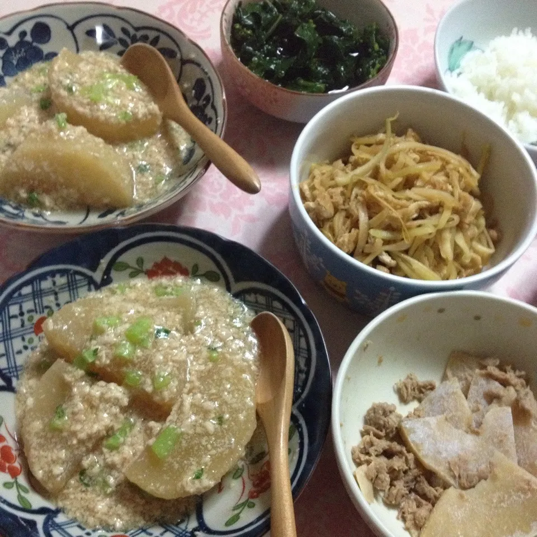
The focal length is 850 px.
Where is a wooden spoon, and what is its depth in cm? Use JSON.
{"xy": [184, 116], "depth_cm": 54.1}
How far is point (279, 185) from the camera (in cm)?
56.4
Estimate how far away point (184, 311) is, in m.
0.485
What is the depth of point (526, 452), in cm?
46.2
